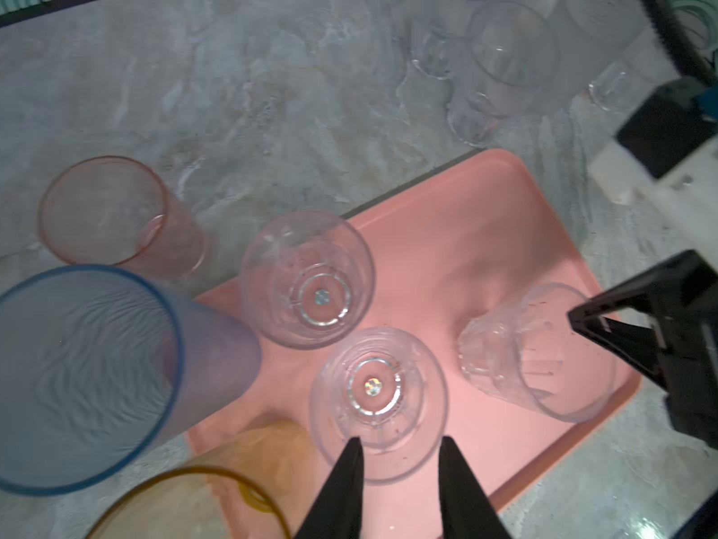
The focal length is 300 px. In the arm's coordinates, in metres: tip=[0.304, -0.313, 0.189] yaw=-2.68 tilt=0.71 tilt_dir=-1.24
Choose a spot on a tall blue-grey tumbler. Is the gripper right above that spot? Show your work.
Tall blue-grey tumbler: at (69, 373)
Where the gripper would land: (374, 390)
Offset right in the image ≈ -0.154 m
Offset up in the image ≈ 0.021 m
Image right, in the arm's axes = (cos(yaw), sin(yaw)) = (cos(-2.68), sin(-2.68)) = (-0.895, -0.445)
Image up, in the arm's axes = (-sin(yaw), cos(yaw)) = (0.445, -0.895)
Move = offset right × image right + offset up × image up = -0.154 × (-0.895, -0.445) + 0.021 × (0.445, -0.895) = (0.147, 0.050) m
Goal = tip + move = (0.304, -0.313) + (0.147, 0.050) = (0.451, -0.263) m
Length of the move = √(0.147² + 0.050²) = 0.155 m
Lined up (within 0.02 m)? 0.155 ≥ 0.02, so no
